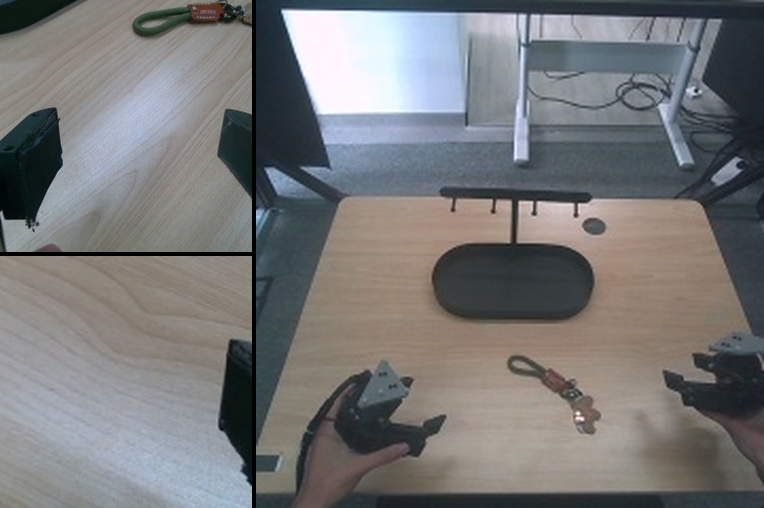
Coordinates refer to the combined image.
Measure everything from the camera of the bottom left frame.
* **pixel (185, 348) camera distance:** 195 millimetres.
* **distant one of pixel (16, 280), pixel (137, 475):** Pixel (16, 280).
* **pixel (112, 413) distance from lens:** 180 millimetres.
